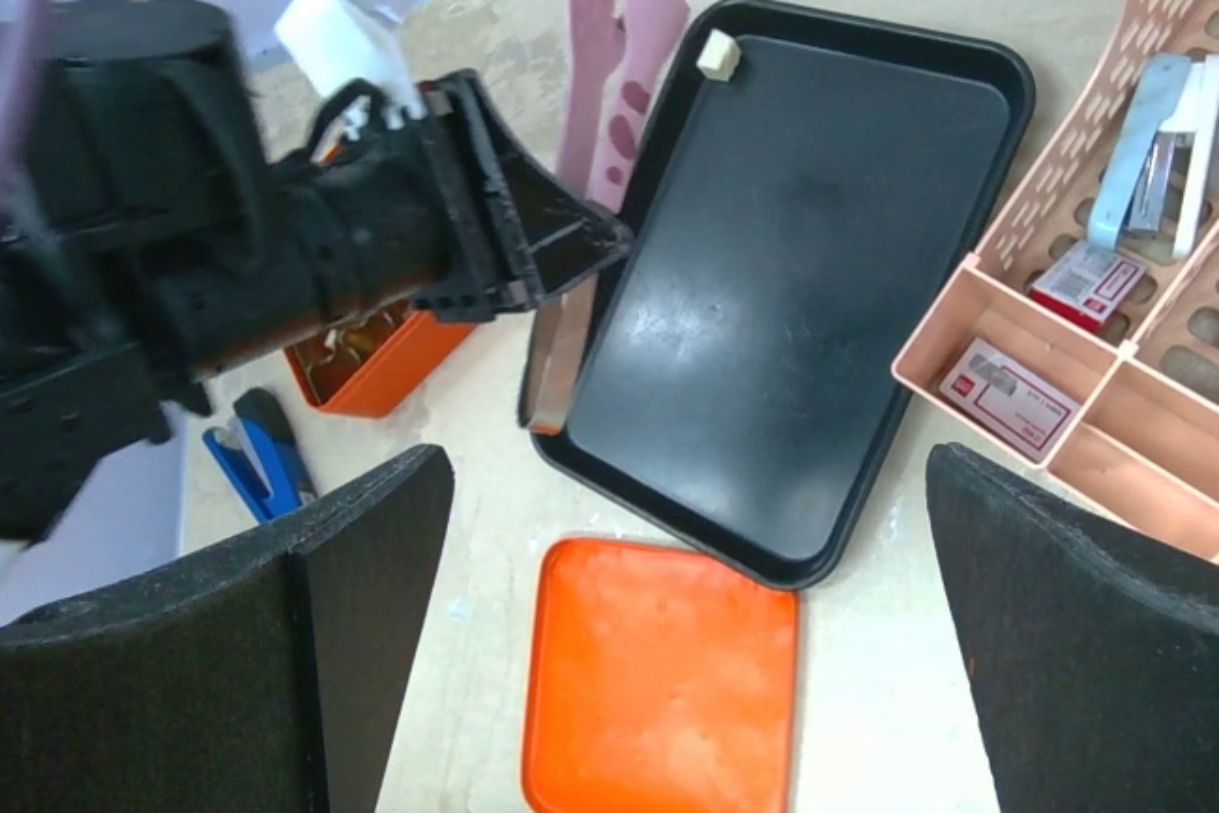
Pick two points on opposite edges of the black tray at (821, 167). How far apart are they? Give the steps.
Actual size ≈ 34.1 cm
Opposite edges: (667, 528), (879, 23)
Apparent size = √((879 − 667)² + (528 − 23)²) = 548 px
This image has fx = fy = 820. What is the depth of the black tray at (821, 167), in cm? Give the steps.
Distance from the camera = focal length × actual size ÷ apparent size = 820 × 34.1 ÷ 548 = 51.0 cm
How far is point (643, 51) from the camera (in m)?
0.406
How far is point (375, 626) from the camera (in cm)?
11.4
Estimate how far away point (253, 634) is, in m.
0.083
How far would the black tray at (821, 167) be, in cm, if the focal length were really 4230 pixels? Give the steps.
Distance from the camera = focal length × actual size ÷ apparent size = 4230 × 34.1 ÷ 548 = 263.2 cm
